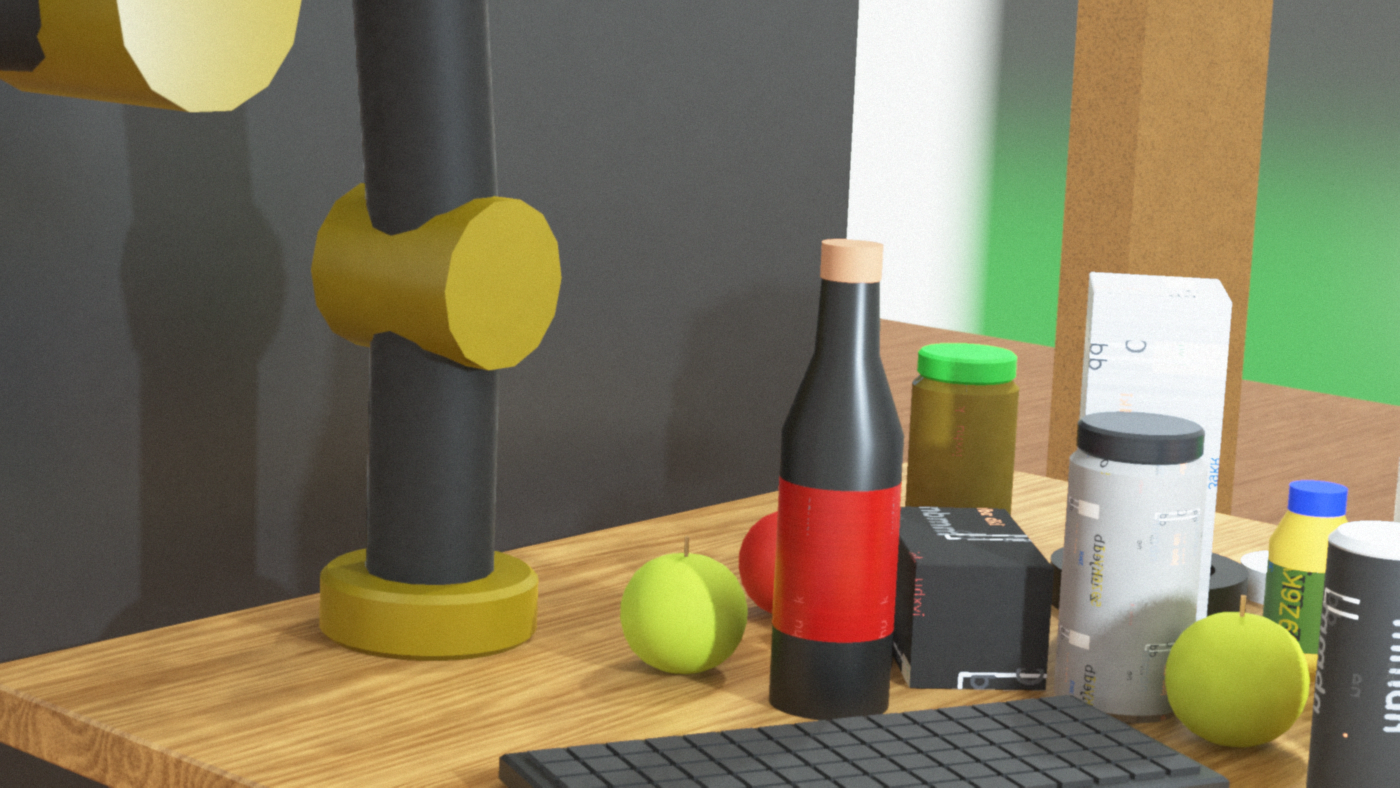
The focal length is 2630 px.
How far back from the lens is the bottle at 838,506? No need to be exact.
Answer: The bottle at 838,506 sits 4 feet from the camera.
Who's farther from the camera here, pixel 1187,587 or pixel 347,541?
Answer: Checking pixel 1187,587 against pixel 347,541, the farther from the camera turns out to be pixel 347,541.
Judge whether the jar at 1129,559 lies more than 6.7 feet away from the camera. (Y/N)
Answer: N.
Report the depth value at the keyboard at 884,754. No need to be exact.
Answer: Measured from the camera, the keyboard at 884,754 is 4 feet away.
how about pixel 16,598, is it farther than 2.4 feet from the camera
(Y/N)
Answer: Y.
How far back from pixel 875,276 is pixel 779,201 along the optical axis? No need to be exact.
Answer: Along the optical axis, pixel 779,201 is offset behind pixel 875,276 by 2 feet.
